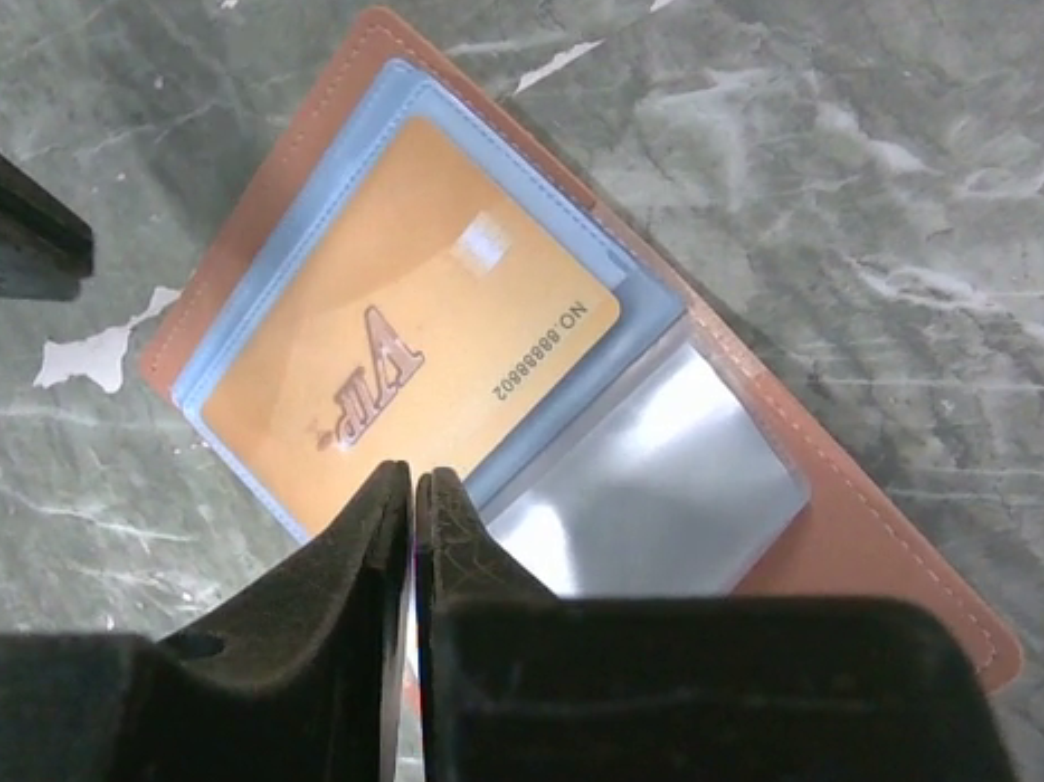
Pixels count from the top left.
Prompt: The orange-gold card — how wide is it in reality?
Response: Something like 2.1 in.

